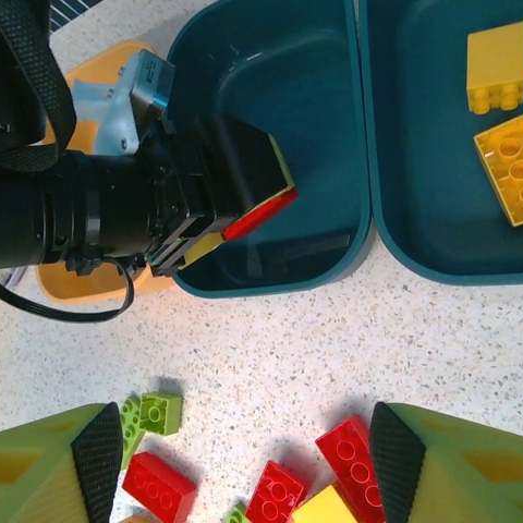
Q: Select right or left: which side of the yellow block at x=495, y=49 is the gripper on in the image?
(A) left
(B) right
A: A
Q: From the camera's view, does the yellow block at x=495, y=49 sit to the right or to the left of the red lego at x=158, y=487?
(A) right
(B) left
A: A
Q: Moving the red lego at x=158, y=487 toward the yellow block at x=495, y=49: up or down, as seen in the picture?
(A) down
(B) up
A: B
